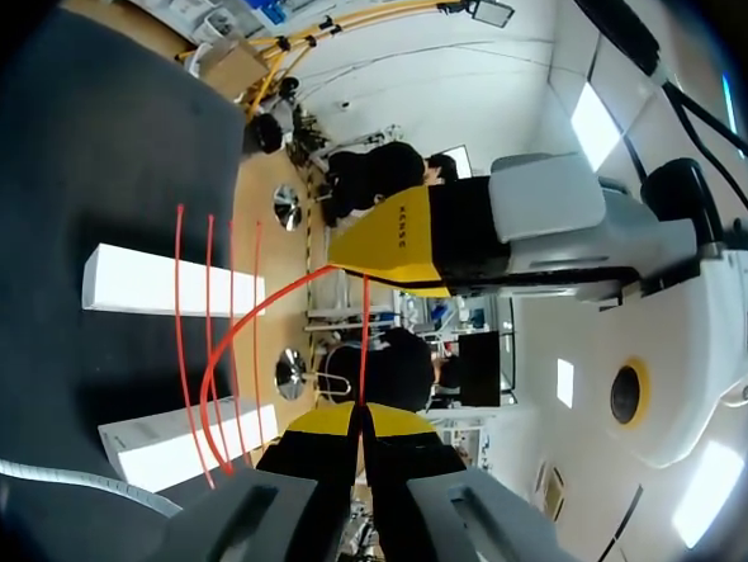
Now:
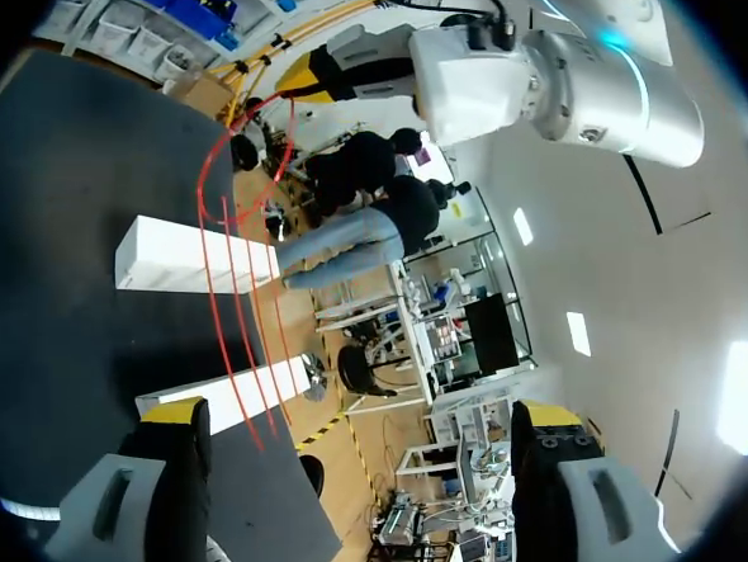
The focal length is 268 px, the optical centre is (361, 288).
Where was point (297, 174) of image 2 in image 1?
[320, 164]
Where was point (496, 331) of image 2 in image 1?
[484, 368]
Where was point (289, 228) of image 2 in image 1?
[300, 219]
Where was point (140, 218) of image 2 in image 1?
[102, 247]
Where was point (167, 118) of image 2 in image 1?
[174, 96]
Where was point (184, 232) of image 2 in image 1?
[154, 262]
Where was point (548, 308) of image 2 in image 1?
[540, 350]
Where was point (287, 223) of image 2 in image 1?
[298, 214]
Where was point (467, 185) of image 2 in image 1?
hidden
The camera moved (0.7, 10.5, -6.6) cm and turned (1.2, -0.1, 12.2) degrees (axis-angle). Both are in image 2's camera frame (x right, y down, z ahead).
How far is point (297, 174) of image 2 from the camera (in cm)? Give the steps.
In image 1: (320, 164)
Lens distortion: too large to triangulate
Depth by eye ≈ 254.6 cm
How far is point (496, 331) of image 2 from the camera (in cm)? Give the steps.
In image 1: (484, 368)
Lens distortion: too large to triangulate
Depth by eye ≈ 193.1 cm
